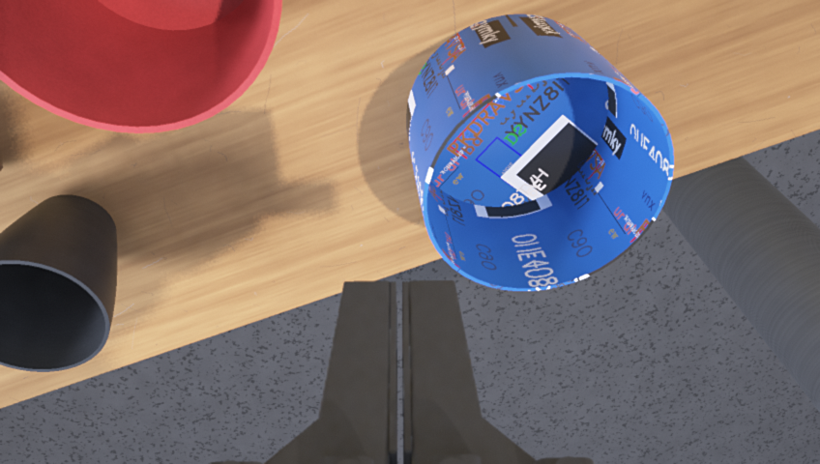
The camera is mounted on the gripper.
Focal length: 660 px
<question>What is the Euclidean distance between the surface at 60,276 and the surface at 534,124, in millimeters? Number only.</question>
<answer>181</answer>
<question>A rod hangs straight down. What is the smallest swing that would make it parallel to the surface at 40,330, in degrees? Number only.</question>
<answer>9</answer>
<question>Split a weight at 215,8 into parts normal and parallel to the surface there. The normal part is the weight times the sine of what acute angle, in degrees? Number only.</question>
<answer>90</answer>
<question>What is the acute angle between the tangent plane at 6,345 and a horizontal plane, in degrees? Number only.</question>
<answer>84</answer>
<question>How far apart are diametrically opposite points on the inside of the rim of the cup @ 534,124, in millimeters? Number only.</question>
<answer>73</answer>
